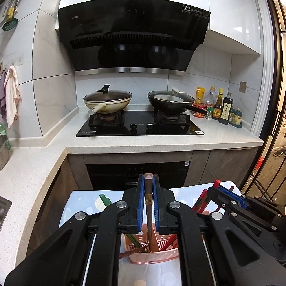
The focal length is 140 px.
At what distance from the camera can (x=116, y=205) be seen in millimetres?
77

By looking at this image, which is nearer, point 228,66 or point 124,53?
point 124,53

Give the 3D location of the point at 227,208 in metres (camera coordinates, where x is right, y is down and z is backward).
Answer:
(0.095, 0.074, -0.118)

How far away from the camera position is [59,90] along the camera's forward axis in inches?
28.40

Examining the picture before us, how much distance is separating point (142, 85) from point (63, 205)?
1.016m

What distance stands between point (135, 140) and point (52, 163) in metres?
0.418

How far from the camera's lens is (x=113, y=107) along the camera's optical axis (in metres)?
0.761

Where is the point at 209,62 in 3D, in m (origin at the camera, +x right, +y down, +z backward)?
(0.602, -0.742, -0.976)

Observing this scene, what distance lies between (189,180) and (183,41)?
92.2cm

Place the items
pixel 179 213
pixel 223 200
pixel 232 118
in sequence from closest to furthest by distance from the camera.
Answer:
1. pixel 179 213
2. pixel 223 200
3. pixel 232 118

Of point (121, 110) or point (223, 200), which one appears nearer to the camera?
point (223, 200)

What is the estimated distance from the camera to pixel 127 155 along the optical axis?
26.54 inches

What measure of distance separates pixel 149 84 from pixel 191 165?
72.5 centimetres

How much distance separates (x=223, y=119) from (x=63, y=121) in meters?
1.215

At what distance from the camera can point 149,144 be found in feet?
2.154

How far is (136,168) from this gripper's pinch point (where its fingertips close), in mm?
609

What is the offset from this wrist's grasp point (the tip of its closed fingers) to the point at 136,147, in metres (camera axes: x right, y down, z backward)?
(-0.035, -0.011, -0.517)

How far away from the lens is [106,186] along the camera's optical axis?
0.784 meters

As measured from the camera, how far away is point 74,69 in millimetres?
894

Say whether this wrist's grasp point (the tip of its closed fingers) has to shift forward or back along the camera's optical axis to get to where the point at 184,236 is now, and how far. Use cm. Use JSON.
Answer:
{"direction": "back", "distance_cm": 7.9}

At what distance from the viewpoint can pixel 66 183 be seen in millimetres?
604

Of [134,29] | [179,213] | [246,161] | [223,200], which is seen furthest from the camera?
[246,161]

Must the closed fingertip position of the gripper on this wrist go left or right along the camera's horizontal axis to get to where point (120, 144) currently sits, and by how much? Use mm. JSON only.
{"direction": "left", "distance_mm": 115}

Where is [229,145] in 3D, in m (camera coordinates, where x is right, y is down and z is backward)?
(0.525, 0.017, -0.703)

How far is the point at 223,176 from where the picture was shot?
867mm

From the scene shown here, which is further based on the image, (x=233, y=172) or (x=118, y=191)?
(x=233, y=172)

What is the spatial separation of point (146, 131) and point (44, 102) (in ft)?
2.001
